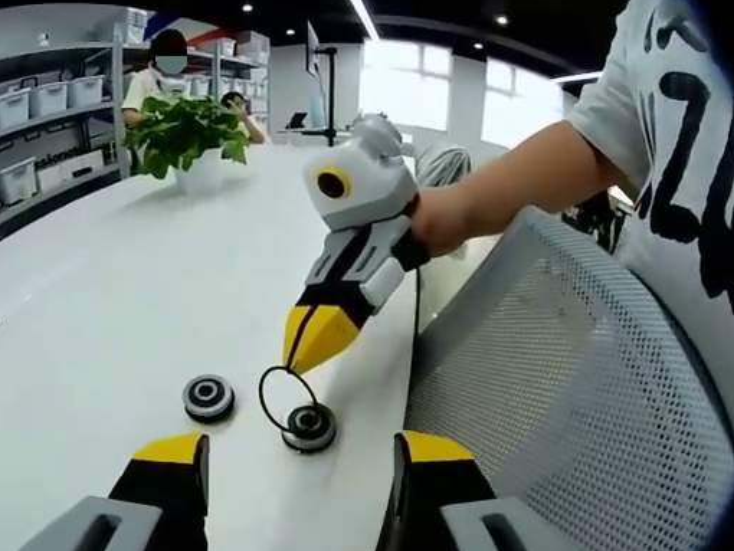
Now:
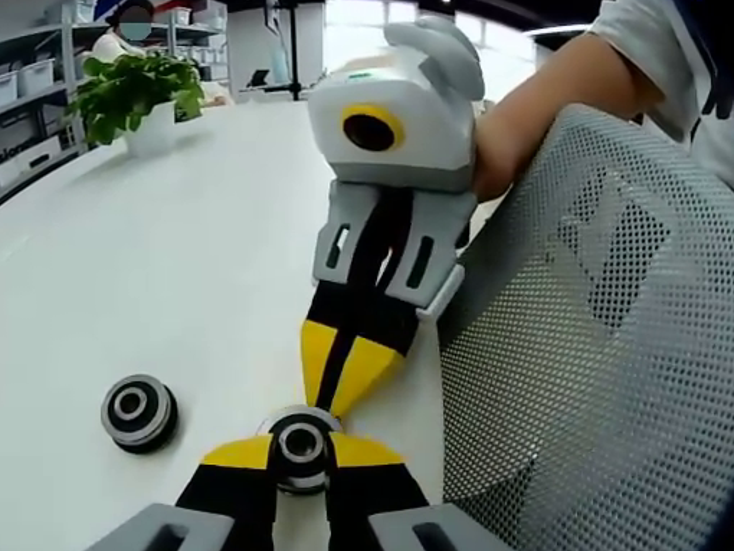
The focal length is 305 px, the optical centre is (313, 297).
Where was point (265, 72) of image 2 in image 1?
[303, 115]
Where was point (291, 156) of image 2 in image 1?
hidden
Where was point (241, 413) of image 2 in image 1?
[276, 403]
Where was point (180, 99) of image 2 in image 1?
[228, 147]
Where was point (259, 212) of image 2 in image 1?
[295, 265]
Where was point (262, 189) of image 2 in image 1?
[298, 244]
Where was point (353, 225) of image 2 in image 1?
moved
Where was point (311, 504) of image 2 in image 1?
[314, 461]
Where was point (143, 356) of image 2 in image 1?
[209, 362]
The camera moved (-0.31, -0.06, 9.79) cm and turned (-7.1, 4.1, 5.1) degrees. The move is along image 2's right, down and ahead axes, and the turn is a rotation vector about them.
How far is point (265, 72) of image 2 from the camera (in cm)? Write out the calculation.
In image 1: (303, 115)
Lens distortion: too large to triangulate
Depth by eye ≈ 158.4 cm
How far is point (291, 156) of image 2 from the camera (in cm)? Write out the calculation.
In image 1: hidden, so can't triangulate
Depth by eye ≈ 51.2 cm
